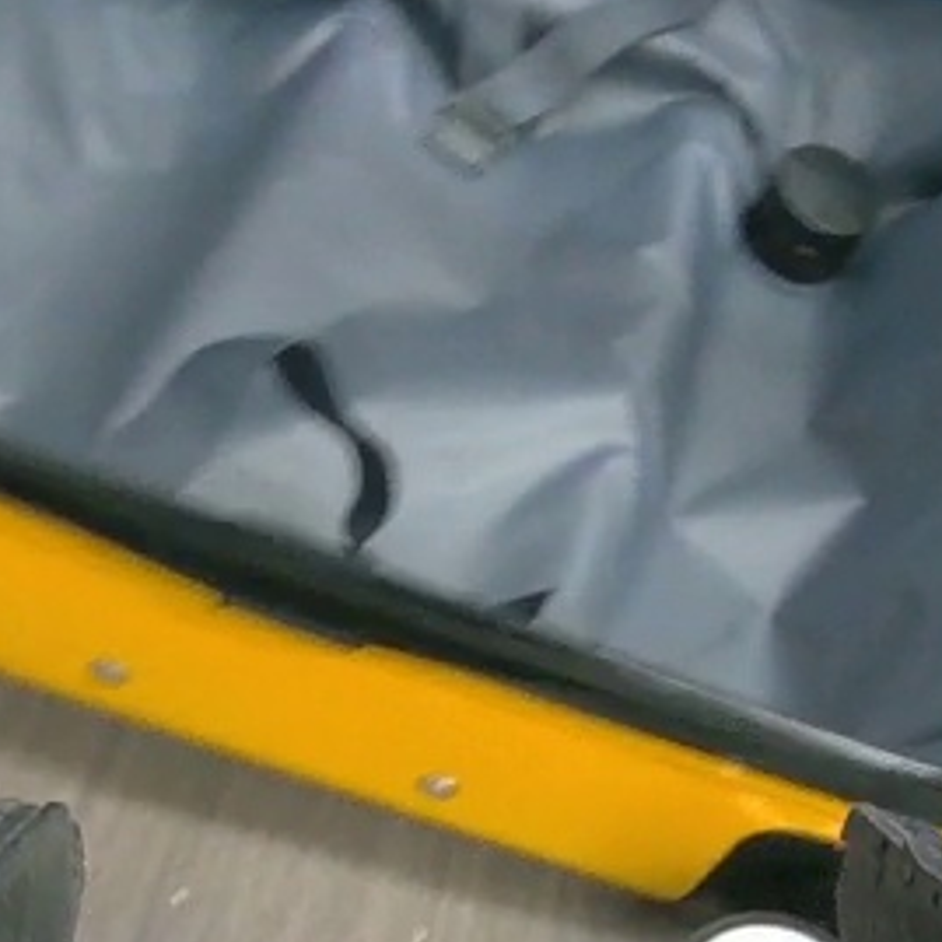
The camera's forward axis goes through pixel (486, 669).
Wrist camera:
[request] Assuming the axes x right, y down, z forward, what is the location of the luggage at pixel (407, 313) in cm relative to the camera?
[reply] (-2.7, -12.1, 46.6)
